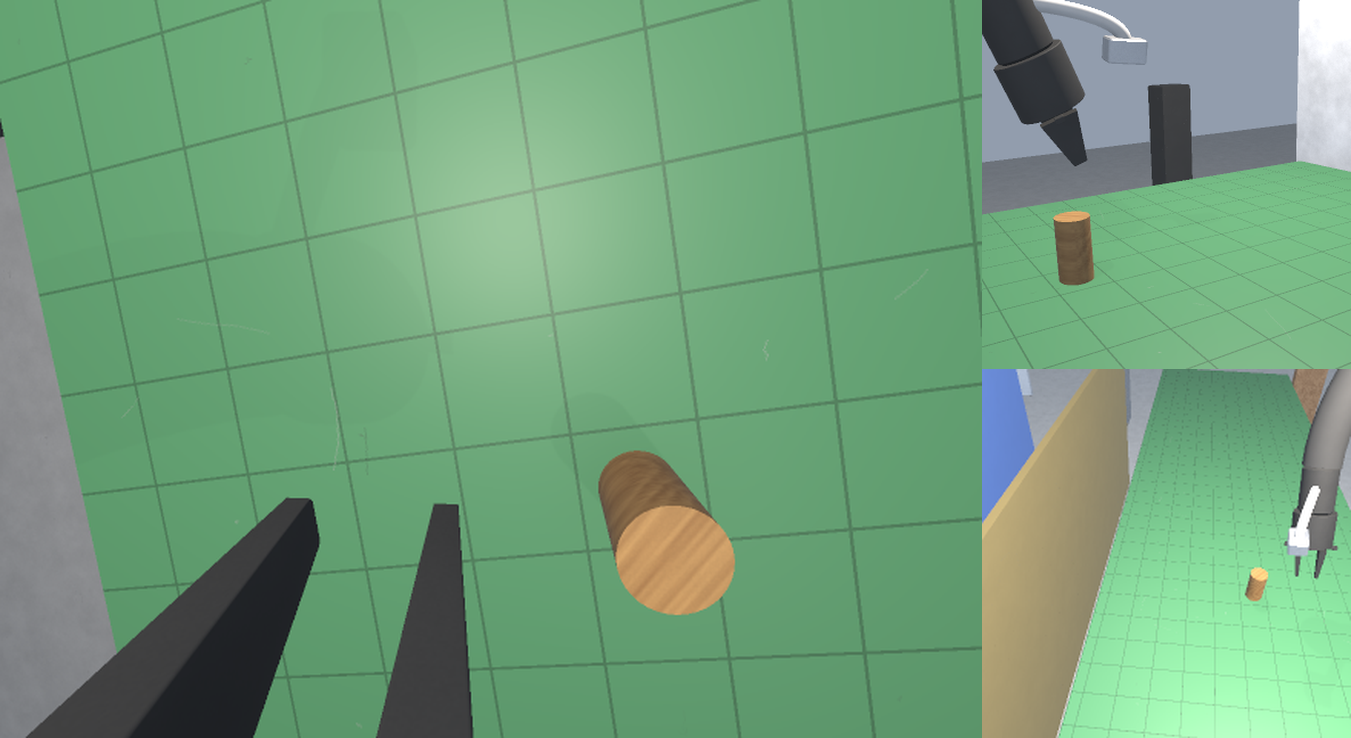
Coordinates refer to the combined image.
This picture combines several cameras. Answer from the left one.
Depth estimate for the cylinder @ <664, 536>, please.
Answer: The depth is 0.134 m.
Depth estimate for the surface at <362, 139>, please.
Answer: The depth is 0.201 m.
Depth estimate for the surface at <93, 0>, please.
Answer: The depth is 0.215 m.
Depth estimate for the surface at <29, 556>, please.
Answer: The depth is 1.101 m.
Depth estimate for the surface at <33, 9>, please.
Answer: The depth is 0.220 m.
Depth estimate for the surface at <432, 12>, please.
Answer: The depth is 0.192 m.
